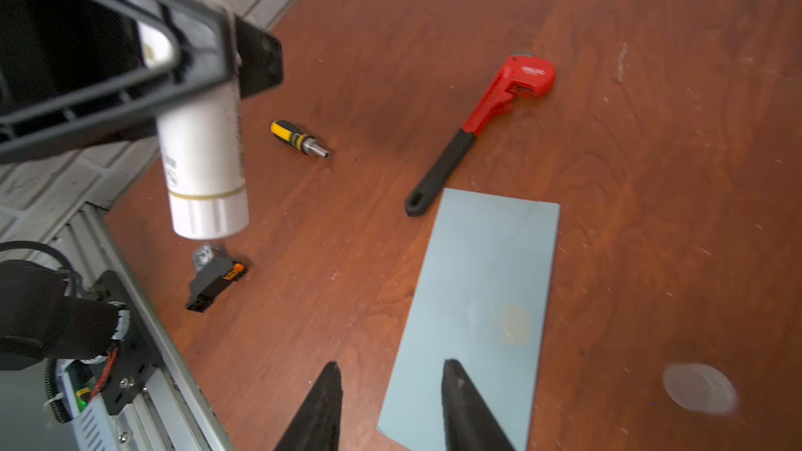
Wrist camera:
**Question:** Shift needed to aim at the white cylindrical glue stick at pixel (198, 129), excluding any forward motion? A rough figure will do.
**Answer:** Left: 6 centimetres, up: 7 centimetres.

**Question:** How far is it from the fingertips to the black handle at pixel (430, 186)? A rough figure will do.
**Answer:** About 24 centimetres.

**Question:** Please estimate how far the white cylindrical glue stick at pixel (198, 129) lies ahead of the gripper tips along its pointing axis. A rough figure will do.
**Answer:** About 3 centimetres.

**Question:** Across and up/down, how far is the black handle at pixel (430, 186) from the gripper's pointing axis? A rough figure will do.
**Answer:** Right: 5 centimetres, down: 4 centimetres.

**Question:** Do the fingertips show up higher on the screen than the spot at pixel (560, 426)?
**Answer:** Yes.

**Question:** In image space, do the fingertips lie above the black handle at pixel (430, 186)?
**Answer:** No.

